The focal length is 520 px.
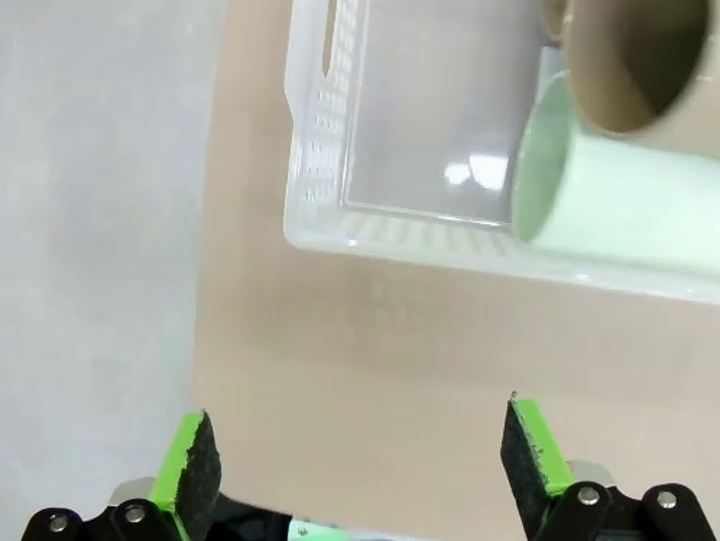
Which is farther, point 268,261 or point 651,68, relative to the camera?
point 268,261

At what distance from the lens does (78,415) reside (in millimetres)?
1466

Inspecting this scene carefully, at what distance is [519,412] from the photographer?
12.8 cm

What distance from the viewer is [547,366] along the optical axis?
0.313m

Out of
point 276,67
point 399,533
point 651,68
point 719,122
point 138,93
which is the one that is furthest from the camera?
point 138,93

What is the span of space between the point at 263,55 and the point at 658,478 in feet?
1.296

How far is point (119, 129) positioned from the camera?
4.176 feet

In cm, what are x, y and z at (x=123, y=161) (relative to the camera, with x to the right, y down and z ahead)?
(-63.3, -29.2, 128.8)

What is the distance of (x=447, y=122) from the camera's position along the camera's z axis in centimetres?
29.2

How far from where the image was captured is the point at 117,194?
130.7 cm

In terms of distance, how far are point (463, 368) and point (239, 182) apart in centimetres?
18.2

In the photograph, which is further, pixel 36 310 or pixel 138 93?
pixel 36 310

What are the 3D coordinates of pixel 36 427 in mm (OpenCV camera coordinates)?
(-1106, 546, 1507)

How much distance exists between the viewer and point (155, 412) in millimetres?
1417

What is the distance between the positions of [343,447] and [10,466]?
1.895 m

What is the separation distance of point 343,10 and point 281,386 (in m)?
0.239

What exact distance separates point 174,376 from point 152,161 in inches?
23.40

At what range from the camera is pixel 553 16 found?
255 millimetres

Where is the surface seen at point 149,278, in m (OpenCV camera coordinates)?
(-0.567, 0.023, 1.338)

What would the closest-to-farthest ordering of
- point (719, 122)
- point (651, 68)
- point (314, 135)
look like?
point (719, 122) → point (651, 68) → point (314, 135)

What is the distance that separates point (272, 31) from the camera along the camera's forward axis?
0.293 meters

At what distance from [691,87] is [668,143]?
33 millimetres
